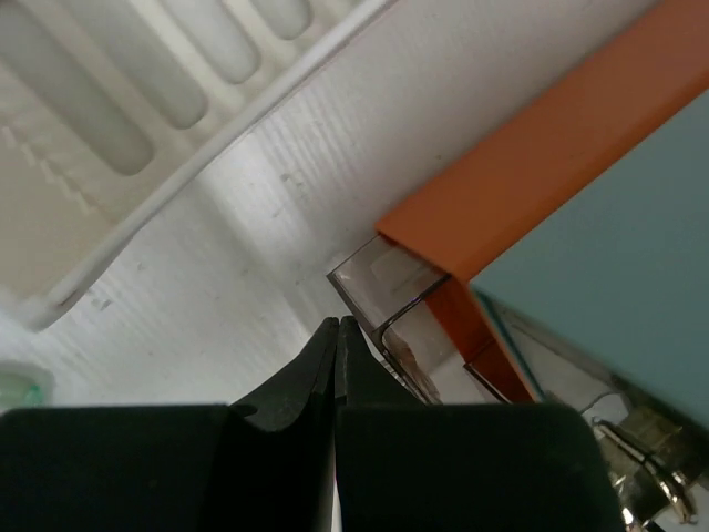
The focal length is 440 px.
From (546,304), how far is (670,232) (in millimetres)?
26

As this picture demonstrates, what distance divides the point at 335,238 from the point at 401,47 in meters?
0.077

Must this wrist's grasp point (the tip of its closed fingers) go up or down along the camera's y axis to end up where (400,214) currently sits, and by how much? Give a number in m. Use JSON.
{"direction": "up", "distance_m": 0.040}

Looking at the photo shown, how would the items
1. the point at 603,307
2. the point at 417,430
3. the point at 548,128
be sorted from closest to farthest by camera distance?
the point at 417,430
the point at 603,307
the point at 548,128

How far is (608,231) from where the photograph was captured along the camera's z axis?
0.090 metres

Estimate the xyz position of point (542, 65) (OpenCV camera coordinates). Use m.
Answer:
(0.078, -0.085, 0.182)

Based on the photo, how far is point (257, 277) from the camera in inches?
6.80

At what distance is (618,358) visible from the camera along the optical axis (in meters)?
0.067

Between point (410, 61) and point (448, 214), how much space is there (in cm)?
6.7

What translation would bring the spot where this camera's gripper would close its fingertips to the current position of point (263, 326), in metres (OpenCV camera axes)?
(-0.033, 0.004, 0.030)

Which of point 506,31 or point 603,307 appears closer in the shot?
point 603,307

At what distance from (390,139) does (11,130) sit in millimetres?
127

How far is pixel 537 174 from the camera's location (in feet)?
0.416

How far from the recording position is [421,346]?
20.3cm

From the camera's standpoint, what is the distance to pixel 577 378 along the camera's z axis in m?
0.086

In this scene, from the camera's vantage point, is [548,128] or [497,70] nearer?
[548,128]

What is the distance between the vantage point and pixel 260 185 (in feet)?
0.536

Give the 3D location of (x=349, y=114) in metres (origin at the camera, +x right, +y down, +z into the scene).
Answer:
(-0.003, -0.058, 0.165)

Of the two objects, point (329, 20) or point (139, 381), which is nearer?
point (329, 20)

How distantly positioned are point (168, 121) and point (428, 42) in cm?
10.0

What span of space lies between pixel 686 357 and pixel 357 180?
0.130 meters

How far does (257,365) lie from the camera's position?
18.3 centimetres

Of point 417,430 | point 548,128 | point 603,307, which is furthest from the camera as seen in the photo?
point 548,128

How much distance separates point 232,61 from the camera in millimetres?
148

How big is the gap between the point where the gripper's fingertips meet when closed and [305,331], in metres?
0.040

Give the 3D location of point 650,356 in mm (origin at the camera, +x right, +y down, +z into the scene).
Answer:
(44, 13, 64)

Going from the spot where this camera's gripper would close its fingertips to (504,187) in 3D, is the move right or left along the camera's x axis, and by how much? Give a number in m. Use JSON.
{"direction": "right", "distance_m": 0.050}
